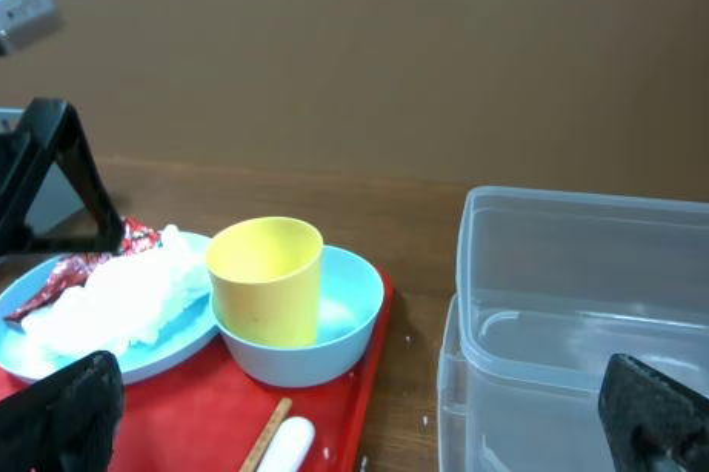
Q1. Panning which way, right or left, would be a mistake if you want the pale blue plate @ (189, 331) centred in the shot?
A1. right

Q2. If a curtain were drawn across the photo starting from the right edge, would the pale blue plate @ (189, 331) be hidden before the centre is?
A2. no

